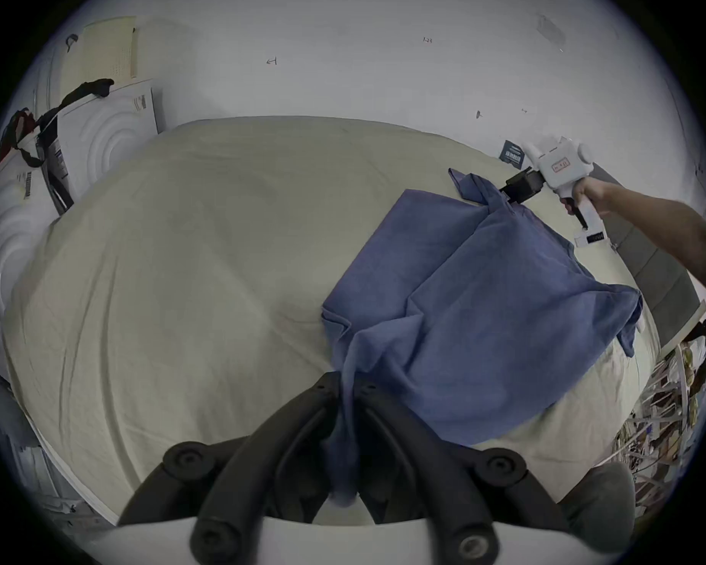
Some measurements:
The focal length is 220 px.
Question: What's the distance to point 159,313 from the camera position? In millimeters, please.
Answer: Somewhere near 124 mm.

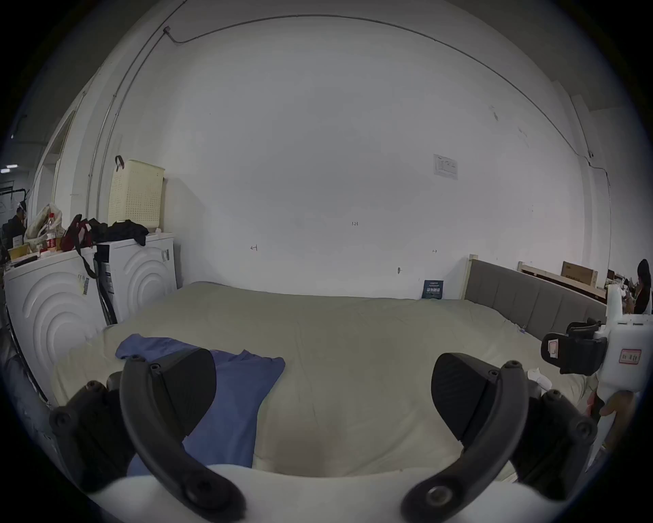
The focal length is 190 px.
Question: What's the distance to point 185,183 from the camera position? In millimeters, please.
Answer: Somewhere near 1118 mm.

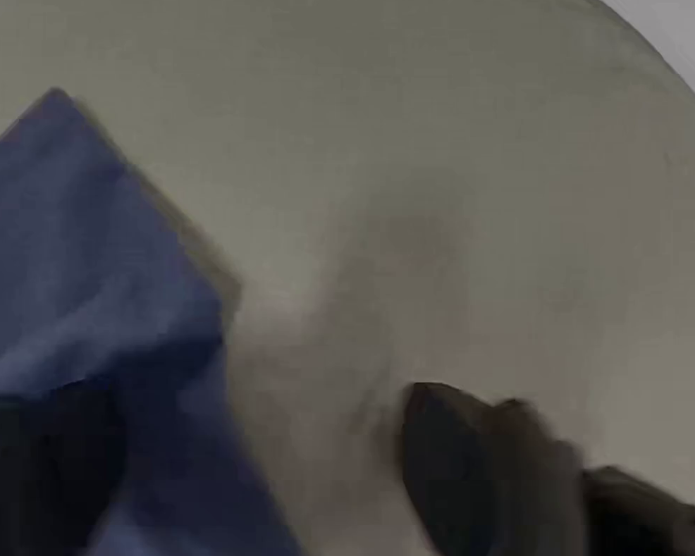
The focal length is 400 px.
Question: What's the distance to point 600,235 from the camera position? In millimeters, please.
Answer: Somewhere near 181 mm.

